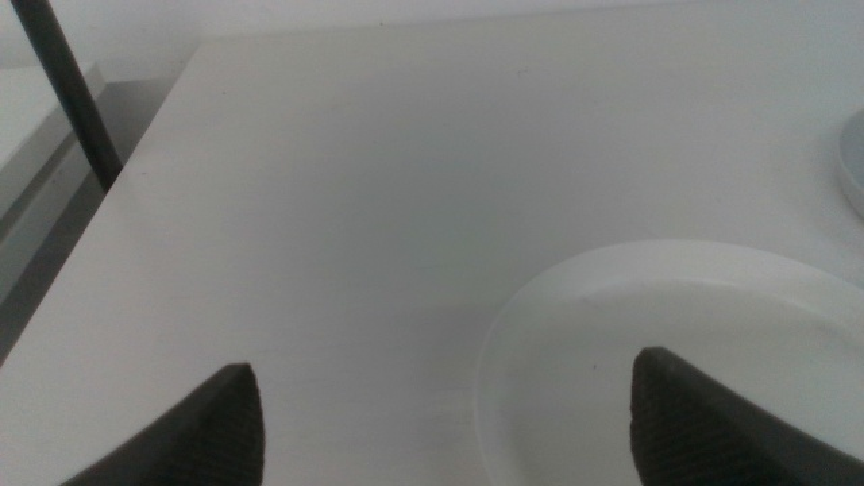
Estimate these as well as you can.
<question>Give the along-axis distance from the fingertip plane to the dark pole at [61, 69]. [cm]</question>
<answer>approximately 27.7 cm</answer>
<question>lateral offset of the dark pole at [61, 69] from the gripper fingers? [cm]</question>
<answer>22.3 cm left</answer>
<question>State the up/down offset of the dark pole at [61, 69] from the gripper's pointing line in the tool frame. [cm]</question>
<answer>3.8 cm up</answer>
